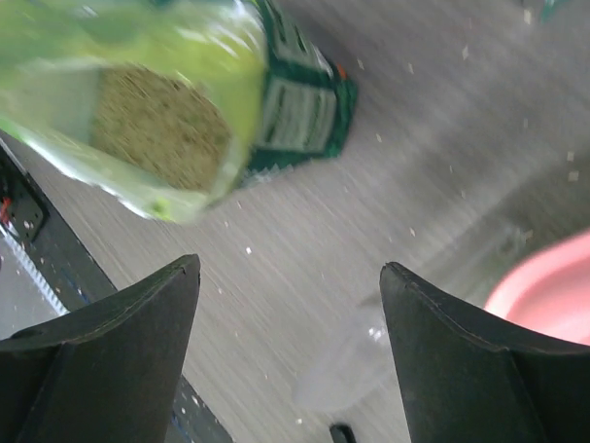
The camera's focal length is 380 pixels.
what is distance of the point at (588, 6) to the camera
24.0 centimeters.
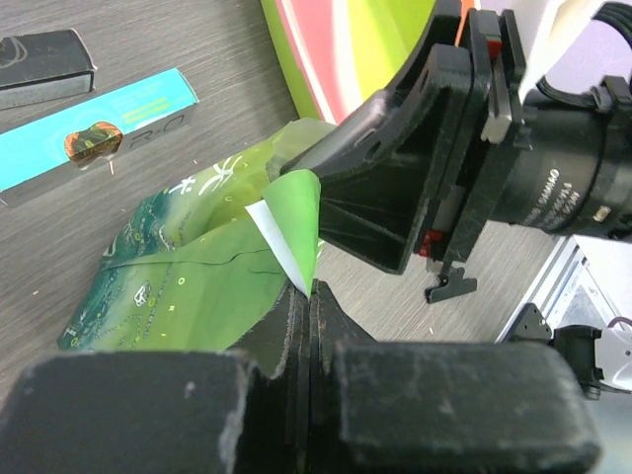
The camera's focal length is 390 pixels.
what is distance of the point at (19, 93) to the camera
32.7 centimeters.
